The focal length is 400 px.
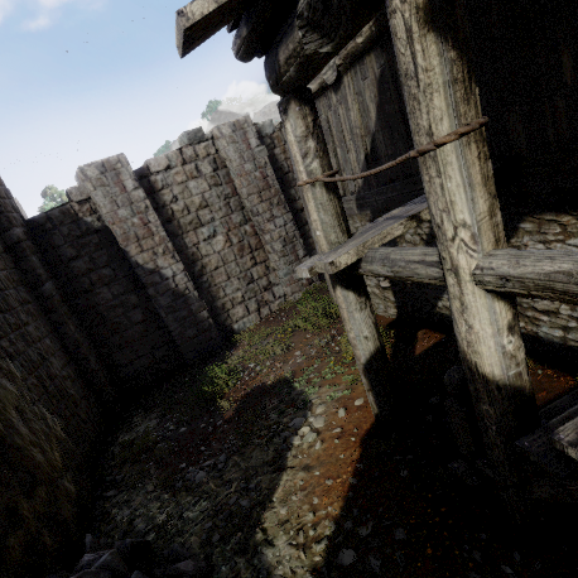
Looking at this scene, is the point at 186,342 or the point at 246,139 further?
the point at 246,139

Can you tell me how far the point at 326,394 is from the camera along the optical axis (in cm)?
727

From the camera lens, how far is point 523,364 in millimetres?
3041

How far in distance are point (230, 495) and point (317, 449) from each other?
142cm

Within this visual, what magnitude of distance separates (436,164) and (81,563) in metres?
5.67

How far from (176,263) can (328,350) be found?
18.9 feet

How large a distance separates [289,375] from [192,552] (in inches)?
155

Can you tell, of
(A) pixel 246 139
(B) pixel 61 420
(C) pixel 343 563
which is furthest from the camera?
(A) pixel 246 139

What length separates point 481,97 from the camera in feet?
16.1

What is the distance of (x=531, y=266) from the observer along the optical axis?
2.39 metres

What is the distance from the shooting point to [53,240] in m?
10.9

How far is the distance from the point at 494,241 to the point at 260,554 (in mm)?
4129

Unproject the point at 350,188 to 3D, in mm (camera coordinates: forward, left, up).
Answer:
(8379, -1243, 2030)

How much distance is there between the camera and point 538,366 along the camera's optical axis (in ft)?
18.2

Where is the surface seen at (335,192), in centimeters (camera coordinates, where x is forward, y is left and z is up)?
(484, -54, 113)

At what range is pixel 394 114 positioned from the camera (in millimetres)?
6478

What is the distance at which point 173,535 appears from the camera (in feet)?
17.5

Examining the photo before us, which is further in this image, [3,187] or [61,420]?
[3,187]

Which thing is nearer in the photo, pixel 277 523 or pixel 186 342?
pixel 277 523

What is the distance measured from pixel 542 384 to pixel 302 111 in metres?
4.49

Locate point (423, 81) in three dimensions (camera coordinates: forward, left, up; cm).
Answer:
(257, -83, 127)

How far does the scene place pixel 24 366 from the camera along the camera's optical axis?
7.43 meters

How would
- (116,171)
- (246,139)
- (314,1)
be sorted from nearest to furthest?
(314,1), (116,171), (246,139)
